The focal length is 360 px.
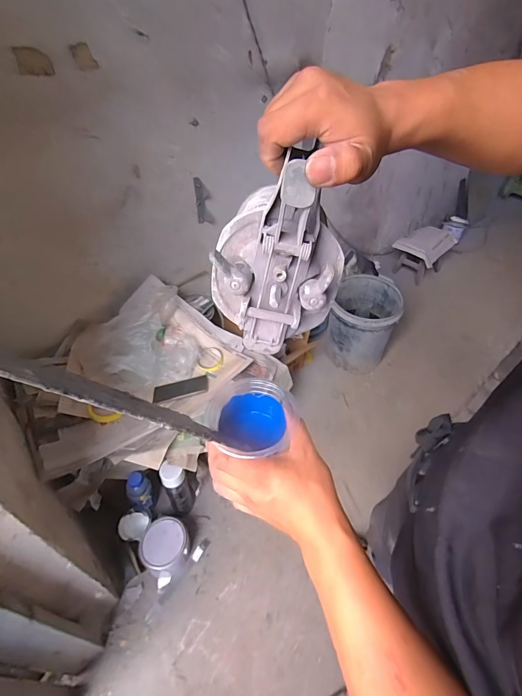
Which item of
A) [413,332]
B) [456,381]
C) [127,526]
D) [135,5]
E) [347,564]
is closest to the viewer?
[347,564]

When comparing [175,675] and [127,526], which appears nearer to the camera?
[175,675]

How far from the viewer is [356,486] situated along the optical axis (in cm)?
133.0

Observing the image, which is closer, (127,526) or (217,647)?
(217,647)

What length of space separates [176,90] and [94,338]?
766 millimetres

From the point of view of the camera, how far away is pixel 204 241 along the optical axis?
1342 mm

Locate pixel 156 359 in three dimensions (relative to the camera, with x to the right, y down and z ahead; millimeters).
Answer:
(-318, 21, 1147)

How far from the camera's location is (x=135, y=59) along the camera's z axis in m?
0.850

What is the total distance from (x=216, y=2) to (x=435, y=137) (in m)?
1.008

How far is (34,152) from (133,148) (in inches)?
9.74

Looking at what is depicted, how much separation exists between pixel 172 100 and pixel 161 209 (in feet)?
1.080

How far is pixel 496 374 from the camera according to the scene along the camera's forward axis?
1728 millimetres

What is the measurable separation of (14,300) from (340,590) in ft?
3.668

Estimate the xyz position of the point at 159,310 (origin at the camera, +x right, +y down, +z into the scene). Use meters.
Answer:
(-0.301, -0.127, 1.095)

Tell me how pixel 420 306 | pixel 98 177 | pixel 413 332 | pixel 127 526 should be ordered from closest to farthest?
pixel 98 177
pixel 127 526
pixel 413 332
pixel 420 306

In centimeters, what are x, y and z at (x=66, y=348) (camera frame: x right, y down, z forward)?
(-61.6, -1.6, 120.3)

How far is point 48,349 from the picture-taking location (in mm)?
1167

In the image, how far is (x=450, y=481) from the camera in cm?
27.9

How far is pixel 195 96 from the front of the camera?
3.264 ft

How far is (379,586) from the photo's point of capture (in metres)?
0.305

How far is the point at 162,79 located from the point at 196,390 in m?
0.892

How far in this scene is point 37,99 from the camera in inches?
32.06

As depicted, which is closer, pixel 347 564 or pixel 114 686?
pixel 347 564
